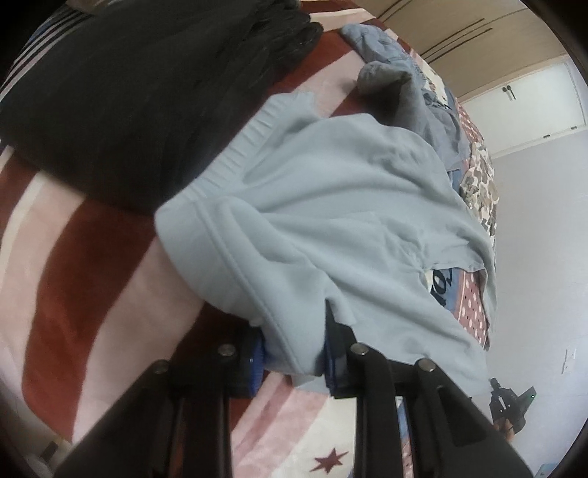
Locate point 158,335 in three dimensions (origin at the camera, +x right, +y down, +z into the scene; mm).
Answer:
(-100, 64, 135)

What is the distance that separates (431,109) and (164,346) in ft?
1.815

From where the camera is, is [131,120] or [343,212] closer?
[131,120]

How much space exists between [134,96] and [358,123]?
0.212 m

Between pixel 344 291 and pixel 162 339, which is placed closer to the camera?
pixel 162 339

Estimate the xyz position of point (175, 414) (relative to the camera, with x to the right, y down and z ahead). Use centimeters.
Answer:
(-4.0, 5.5, 5.2)

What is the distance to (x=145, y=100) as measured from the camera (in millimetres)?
94

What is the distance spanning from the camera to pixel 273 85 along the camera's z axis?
0.705ft

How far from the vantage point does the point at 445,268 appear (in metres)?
0.319

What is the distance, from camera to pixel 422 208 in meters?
0.290

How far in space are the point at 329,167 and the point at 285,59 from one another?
160 millimetres

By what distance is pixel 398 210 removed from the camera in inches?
10.05

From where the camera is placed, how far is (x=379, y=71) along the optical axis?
8.64 inches

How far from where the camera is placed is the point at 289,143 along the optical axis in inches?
7.34

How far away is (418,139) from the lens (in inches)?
9.57

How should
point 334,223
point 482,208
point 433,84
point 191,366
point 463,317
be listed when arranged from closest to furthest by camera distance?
point 191,366, point 334,223, point 463,317, point 482,208, point 433,84

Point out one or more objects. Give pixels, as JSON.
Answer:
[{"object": "black garment", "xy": [128, 91]}, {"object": "patterned blanket", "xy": [72, 257]}]

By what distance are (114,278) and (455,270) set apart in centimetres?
48.8
